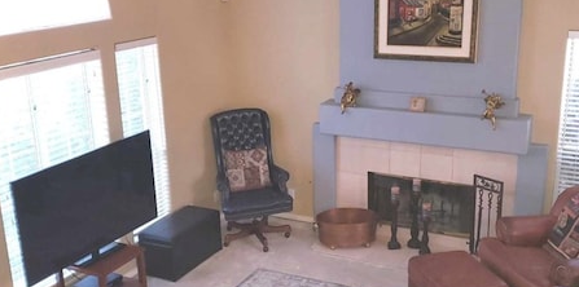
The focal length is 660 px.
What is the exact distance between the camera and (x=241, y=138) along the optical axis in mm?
6339

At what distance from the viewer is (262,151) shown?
635cm

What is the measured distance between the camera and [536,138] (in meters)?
5.43

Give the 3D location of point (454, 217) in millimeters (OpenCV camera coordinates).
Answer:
(1486, 674, 5977)

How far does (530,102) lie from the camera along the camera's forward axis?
537cm

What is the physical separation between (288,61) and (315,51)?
0.31 metres

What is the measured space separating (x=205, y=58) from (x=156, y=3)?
0.87 m

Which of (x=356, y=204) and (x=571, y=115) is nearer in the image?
(x=571, y=115)

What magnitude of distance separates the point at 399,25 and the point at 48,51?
282 centimetres

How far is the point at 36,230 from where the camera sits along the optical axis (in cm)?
426

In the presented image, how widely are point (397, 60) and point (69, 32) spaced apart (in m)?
2.69

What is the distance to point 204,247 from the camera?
576 centimetres

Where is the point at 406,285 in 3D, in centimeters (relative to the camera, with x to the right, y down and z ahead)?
(94, 115, 533)

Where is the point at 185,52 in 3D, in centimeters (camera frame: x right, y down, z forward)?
(-93, -82, 592)

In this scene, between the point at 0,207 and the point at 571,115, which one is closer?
the point at 0,207

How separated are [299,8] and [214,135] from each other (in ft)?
4.67

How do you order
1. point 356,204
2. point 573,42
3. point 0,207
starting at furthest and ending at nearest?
point 356,204, point 573,42, point 0,207

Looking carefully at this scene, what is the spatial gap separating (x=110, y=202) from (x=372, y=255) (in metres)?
2.35

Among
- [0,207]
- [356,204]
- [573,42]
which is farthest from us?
[356,204]

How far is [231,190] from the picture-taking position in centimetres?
623

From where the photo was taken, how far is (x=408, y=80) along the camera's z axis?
18.7 feet

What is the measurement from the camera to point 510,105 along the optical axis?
5327 millimetres
